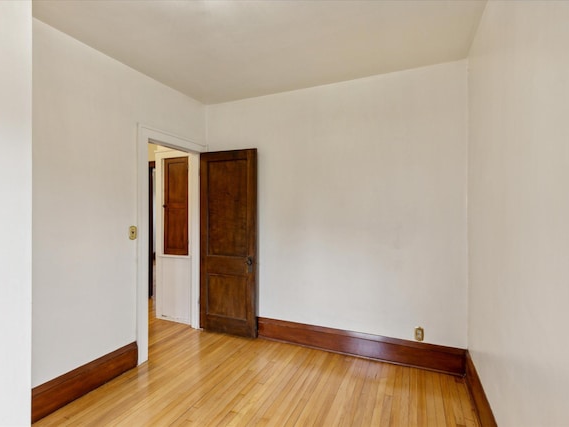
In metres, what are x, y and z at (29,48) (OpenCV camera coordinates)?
(-1.13, -0.73, 1.33)

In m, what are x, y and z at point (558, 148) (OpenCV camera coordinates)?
(0.88, -0.21, 0.93)

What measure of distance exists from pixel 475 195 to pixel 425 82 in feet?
3.85

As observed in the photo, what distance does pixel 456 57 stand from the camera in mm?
2518

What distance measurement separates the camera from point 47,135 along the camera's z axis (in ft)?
7.06

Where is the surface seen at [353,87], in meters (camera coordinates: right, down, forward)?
(0.70, -1.28, 2.98)

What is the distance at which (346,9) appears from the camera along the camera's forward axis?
193 centimetres

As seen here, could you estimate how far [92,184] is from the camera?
8.01 feet

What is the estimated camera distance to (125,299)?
272cm

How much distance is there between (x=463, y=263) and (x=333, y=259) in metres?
1.18

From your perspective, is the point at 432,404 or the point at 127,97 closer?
the point at 432,404

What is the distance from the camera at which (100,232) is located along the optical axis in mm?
2509

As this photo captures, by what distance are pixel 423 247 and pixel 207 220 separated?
94.4 inches

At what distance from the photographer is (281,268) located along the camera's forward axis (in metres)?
3.34

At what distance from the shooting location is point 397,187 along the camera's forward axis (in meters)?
2.81

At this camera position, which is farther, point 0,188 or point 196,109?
point 196,109

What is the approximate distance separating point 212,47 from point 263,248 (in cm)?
206

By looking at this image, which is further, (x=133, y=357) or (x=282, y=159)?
(x=282, y=159)

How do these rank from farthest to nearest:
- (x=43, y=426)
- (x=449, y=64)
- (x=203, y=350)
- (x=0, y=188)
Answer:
(x=203, y=350) > (x=449, y=64) > (x=43, y=426) > (x=0, y=188)

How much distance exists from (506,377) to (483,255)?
2.55ft

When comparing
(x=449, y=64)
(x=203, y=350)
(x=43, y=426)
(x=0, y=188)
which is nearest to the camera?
(x=0, y=188)

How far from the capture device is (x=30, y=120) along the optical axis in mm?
1326

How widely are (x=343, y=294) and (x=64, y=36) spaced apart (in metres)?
3.22
